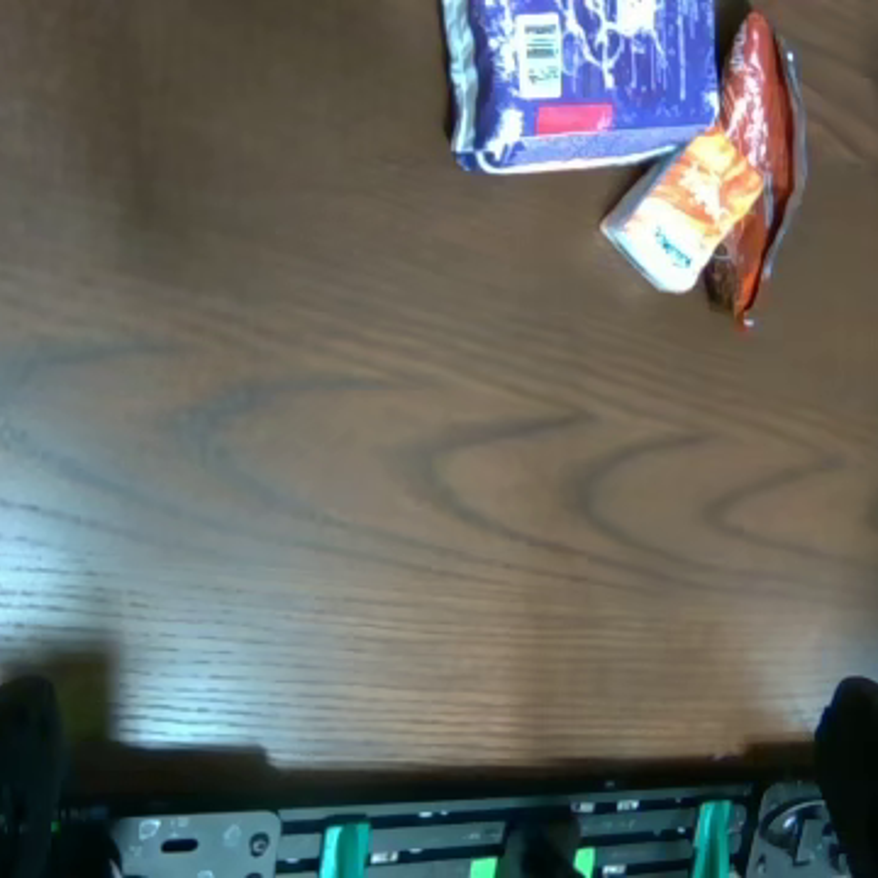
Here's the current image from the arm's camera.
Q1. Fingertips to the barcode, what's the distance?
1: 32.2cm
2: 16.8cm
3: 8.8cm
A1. 1

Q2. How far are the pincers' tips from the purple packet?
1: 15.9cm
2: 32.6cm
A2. 2

